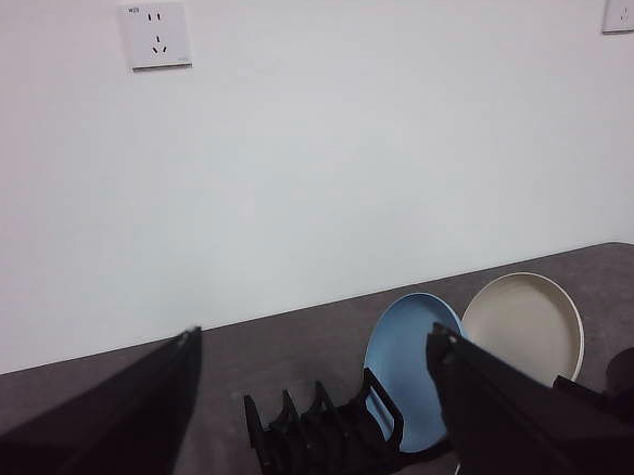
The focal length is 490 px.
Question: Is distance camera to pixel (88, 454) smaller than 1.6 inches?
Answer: no

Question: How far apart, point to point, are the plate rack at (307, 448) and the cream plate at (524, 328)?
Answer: 13.8 inches

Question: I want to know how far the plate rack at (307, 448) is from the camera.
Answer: 22.6 inches

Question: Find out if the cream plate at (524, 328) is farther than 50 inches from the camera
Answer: no

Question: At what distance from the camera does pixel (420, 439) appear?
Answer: 23.8 inches

